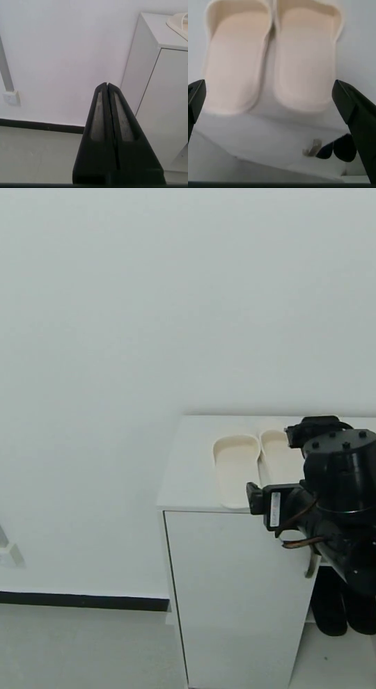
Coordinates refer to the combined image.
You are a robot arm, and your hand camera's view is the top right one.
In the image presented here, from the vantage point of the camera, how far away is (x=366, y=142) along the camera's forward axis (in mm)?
93

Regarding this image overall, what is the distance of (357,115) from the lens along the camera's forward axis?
0.336ft

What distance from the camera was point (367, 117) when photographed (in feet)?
0.305

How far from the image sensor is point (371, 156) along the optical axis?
0.292 feet
